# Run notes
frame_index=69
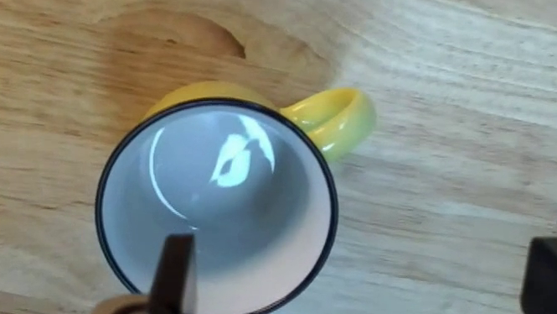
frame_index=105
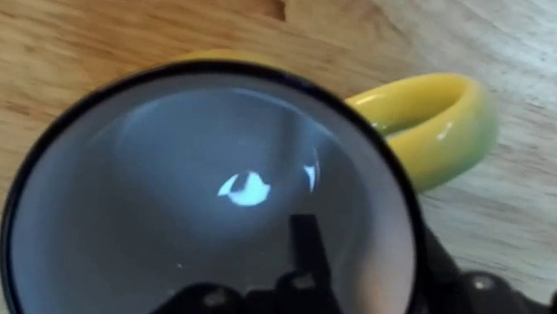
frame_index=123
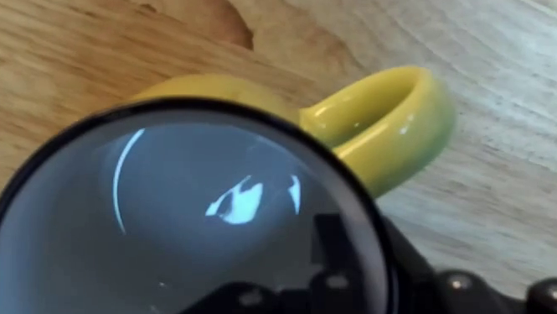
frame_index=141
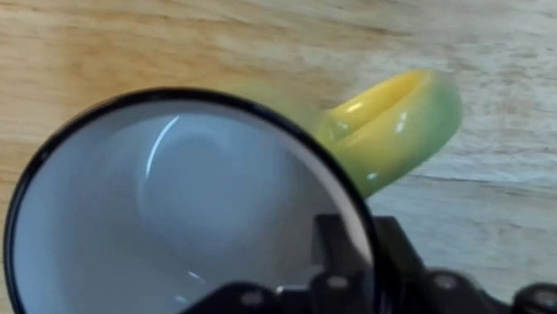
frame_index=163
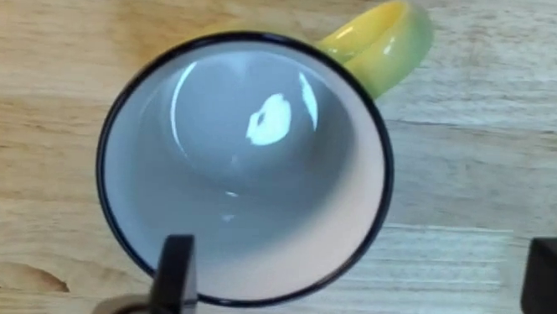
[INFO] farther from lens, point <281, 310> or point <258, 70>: point <281, 310>
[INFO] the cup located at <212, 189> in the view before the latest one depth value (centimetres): 21.0
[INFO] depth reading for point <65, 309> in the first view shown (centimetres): 33.7
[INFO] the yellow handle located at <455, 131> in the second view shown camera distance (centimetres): 15.3
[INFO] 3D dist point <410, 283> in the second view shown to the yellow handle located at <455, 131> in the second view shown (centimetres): 4.0
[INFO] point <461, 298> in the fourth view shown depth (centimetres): 12.3
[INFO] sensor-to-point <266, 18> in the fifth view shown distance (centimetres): 26.6
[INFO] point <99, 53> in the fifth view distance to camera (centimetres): 26.9
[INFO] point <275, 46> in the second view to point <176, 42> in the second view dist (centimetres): 3.4
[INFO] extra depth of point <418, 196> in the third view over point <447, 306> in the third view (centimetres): 11.0
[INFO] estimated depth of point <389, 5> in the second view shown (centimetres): 20.9
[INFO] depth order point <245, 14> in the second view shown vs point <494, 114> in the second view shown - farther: point <245, 14> in the second view shown
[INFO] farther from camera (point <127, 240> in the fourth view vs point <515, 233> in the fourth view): point <515, 233> in the fourth view
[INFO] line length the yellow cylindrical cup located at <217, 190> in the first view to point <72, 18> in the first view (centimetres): 11.0
